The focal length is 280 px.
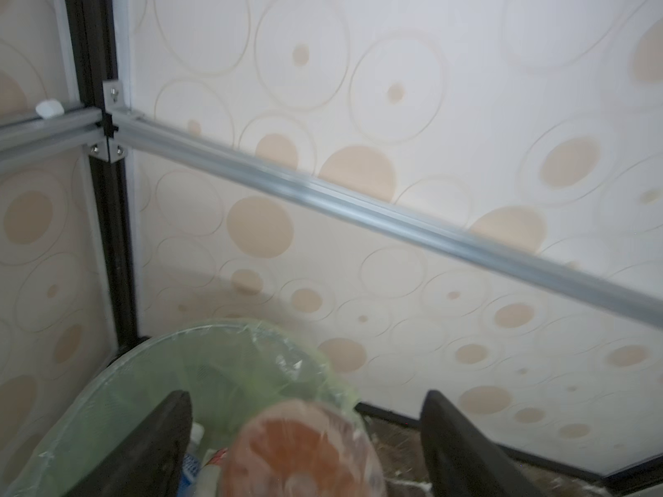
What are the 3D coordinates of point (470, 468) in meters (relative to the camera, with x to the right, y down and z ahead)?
(0.034, 0.051, 0.073)

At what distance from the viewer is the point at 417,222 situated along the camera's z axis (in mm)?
381

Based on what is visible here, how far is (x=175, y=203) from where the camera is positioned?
0.404 metres

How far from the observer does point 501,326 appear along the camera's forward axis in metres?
0.524

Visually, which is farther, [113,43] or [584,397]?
[584,397]

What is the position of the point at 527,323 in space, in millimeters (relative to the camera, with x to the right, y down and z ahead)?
(335, 122, 517)

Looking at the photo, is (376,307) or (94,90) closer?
(94,90)

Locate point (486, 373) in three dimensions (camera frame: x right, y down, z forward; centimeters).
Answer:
(31.2, 23.9, 60.1)

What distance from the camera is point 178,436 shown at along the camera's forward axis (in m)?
0.082

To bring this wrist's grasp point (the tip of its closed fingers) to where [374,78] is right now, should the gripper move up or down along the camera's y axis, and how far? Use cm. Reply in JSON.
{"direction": "up", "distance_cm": 22.6}

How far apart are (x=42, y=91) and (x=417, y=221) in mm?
440

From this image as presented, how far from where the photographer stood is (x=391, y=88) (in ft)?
1.044

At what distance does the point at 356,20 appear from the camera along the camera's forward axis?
11.24 inches

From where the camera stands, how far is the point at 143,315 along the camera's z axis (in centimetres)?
54.2

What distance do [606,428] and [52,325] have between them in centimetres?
107.4

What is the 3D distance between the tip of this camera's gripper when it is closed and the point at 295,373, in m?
0.247

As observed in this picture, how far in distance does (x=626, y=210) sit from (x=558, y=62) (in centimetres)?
21.1

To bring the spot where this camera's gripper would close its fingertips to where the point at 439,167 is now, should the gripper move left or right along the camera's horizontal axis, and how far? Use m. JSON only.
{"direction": "right", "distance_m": 0.143}

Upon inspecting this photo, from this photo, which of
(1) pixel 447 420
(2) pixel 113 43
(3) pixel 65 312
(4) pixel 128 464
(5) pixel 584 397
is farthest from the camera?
(5) pixel 584 397

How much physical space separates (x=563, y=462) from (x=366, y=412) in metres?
0.528

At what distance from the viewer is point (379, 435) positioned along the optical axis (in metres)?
0.589

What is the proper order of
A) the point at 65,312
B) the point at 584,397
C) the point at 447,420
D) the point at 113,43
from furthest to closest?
the point at 584,397, the point at 65,312, the point at 113,43, the point at 447,420

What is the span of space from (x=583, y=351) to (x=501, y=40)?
528 mm

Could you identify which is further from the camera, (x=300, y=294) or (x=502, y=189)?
(x=300, y=294)

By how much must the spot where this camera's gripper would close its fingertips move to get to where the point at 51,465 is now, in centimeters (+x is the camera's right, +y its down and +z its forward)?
(-19.8, 10.0, 9.1)

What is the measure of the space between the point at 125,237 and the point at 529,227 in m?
0.602

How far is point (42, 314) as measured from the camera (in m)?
0.332
